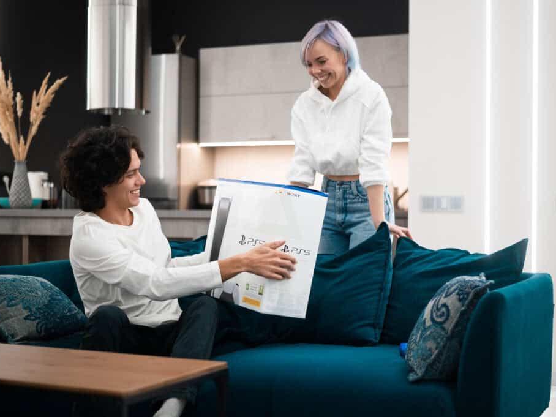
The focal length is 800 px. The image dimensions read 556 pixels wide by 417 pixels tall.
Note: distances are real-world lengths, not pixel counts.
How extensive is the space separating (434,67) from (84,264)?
264cm

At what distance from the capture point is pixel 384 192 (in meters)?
2.95

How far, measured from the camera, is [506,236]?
167 inches

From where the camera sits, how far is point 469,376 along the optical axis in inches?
78.8

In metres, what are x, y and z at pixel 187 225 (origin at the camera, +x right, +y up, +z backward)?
(-0.55, -0.10, -4.85)

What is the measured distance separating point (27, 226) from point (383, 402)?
3.72 metres

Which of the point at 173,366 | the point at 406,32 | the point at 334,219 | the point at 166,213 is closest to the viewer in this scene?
the point at 173,366

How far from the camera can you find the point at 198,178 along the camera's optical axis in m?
7.23

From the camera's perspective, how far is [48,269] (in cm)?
306

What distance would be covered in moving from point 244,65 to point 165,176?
118 centimetres

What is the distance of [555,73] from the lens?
422cm

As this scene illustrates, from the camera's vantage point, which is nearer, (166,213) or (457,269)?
(457,269)

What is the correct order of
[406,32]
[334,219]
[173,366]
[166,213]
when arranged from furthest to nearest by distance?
[406,32] → [166,213] → [334,219] → [173,366]

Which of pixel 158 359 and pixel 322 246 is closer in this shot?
pixel 158 359

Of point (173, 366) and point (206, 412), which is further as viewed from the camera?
point (206, 412)

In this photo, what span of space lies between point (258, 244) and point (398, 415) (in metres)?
0.66

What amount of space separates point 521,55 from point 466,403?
2.72 metres

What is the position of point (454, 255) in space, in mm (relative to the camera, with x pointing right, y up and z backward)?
(603, -159, -2710)

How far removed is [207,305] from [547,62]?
272 centimetres

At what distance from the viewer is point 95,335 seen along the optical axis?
2.20m

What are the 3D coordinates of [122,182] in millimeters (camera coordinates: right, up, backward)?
(-486, 82, -2487)

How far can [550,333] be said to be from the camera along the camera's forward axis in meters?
2.59

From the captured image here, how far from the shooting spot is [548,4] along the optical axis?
4.24m
